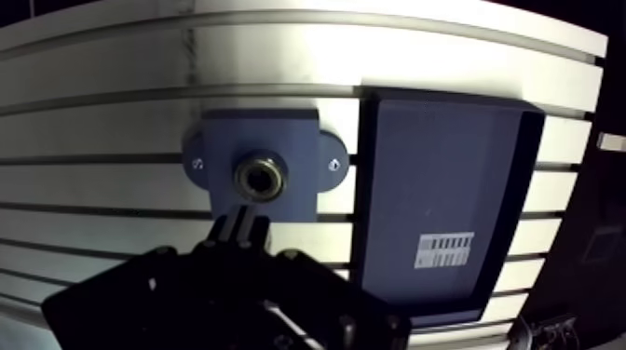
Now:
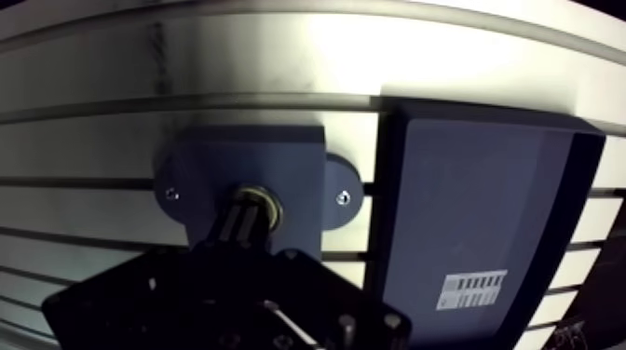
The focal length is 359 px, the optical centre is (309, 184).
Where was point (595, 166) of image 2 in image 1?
[538, 140]
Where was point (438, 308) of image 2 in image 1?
[416, 267]
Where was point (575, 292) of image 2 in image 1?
[542, 260]
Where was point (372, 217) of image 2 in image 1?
[356, 183]
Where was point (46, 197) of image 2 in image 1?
[80, 173]
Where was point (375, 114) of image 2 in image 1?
[357, 100]
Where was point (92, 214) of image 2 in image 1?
[123, 186]
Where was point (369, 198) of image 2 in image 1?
[354, 167]
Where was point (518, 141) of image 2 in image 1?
[473, 121]
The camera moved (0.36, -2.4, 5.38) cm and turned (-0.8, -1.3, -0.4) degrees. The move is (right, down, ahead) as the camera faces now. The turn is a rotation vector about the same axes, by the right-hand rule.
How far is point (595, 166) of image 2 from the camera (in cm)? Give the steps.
Same point in image 1: (538, 140)
Lens distortion: too large to triangulate
Depth by eye ≈ 15.7 cm
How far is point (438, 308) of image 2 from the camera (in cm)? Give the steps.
Same point in image 1: (416, 267)
Lens distortion: too large to triangulate
Depth by eye ≈ 24.1 cm
